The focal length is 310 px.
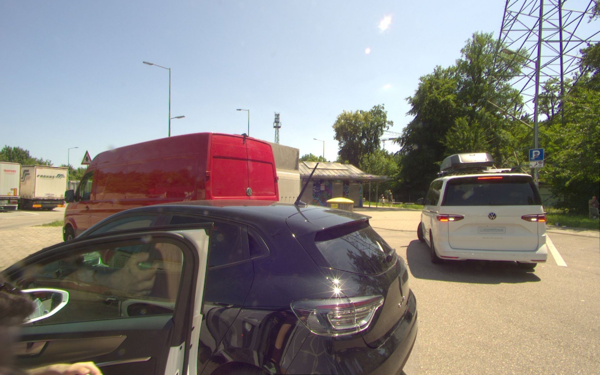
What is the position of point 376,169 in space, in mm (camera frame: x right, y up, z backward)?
(12056, 3608, -48859)

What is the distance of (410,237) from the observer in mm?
10939

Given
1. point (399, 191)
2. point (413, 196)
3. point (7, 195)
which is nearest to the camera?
point (7, 195)

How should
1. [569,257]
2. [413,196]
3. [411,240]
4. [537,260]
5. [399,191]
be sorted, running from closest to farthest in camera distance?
[537,260] → [569,257] → [411,240] → [413,196] → [399,191]

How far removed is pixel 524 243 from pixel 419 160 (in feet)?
154

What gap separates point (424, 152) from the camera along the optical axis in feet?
161

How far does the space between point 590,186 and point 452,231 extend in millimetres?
27225

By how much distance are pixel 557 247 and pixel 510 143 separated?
47.3 metres

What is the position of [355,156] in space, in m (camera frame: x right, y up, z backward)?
(11.61, 7.50, -65.14)

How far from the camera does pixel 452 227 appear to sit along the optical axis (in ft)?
19.2

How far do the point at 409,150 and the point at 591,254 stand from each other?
50.1 metres

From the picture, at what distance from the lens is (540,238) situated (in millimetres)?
5407

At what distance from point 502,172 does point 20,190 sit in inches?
1314

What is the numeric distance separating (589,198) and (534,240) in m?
26.5

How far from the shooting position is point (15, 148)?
6758 centimetres

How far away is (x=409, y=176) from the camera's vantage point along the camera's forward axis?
53.3 metres

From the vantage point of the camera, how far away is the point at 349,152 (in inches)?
2565

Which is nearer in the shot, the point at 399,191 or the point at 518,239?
the point at 518,239

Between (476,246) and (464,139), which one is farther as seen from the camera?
(464,139)

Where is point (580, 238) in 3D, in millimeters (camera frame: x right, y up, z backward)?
(9639, -1488, -10545)

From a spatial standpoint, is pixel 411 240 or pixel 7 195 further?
pixel 7 195

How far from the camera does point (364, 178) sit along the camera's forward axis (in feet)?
93.2

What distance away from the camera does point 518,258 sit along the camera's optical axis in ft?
17.6
